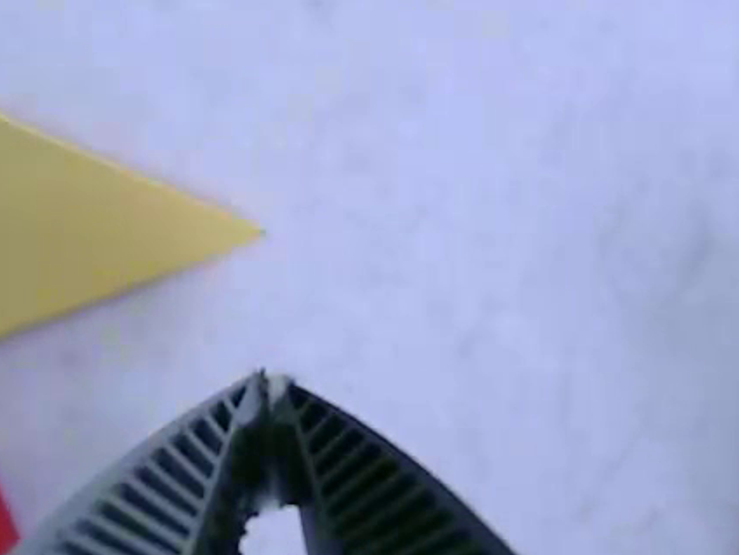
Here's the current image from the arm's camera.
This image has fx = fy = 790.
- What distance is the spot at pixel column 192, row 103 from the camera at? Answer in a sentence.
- It's about 14.1 centimeters away.
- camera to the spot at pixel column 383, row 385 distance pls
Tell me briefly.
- Around 15.1 centimeters.
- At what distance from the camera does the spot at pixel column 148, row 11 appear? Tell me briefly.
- 13.8 centimeters or so.
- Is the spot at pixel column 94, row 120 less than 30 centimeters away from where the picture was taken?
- Yes
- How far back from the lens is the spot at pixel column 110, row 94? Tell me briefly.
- 13.9 centimeters.
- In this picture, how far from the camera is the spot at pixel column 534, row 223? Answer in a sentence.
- That's 15.2 centimeters.
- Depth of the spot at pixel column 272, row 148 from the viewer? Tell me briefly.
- Approximately 14.4 centimeters.
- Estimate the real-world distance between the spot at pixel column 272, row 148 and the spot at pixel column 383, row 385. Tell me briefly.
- Estimated: 4.9 centimeters.
